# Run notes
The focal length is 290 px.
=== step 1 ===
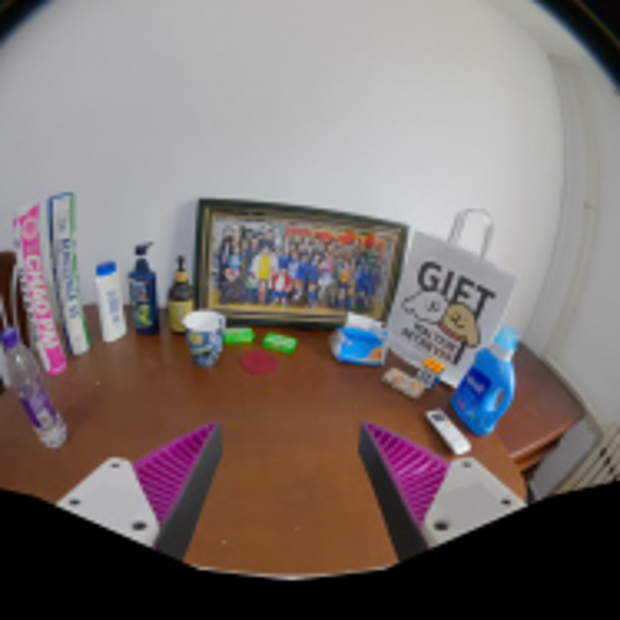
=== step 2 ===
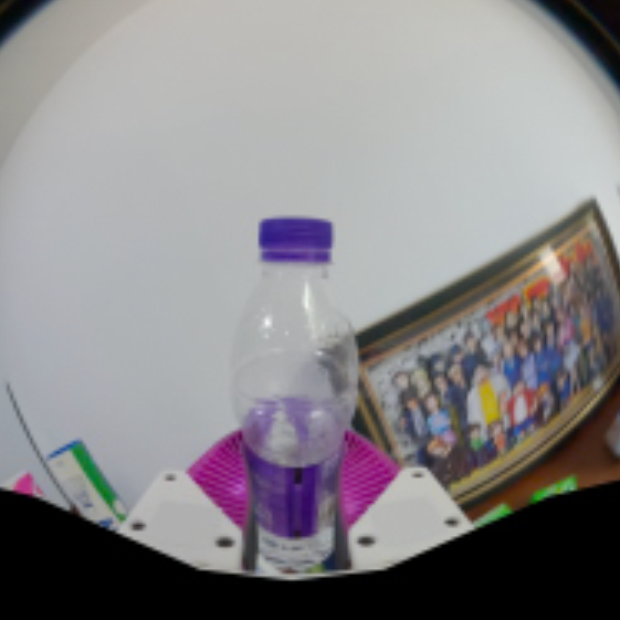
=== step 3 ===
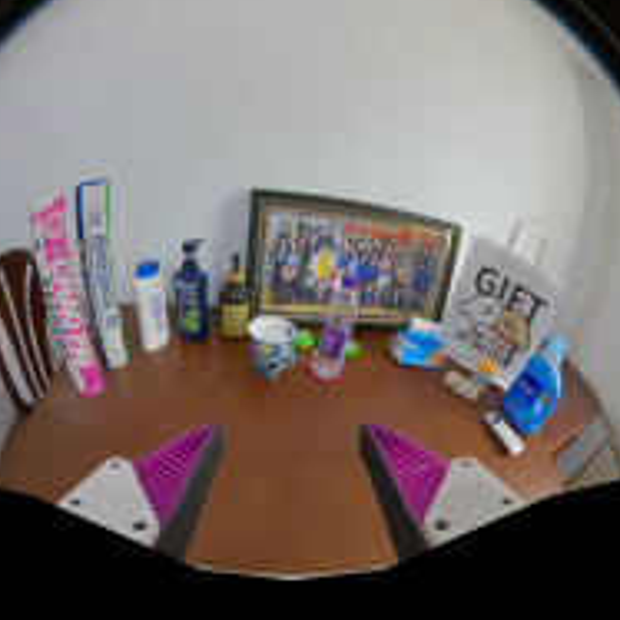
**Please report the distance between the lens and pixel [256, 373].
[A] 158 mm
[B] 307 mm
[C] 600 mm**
[C] 600 mm

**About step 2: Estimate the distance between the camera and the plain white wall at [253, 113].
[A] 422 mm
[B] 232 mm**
[A] 422 mm

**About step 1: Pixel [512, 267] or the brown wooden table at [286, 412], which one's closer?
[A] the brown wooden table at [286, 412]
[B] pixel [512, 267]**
[A] the brown wooden table at [286, 412]

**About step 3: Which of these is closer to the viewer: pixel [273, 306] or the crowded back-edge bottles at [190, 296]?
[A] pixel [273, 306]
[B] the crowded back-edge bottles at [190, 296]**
[B] the crowded back-edge bottles at [190, 296]

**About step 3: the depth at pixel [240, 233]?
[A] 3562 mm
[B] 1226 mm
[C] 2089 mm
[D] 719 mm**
[D] 719 mm

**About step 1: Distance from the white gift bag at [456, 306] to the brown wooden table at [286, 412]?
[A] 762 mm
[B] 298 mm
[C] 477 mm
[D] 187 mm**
[C] 477 mm

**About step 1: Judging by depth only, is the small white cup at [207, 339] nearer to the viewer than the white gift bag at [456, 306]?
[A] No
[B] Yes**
[B] Yes

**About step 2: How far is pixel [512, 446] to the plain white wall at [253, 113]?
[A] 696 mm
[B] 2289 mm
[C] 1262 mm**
[A] 696 mm

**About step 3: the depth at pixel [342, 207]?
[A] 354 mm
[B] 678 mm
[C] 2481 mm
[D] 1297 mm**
[B] 678 mm

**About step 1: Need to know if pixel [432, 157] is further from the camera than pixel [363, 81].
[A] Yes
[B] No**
[A] Yes

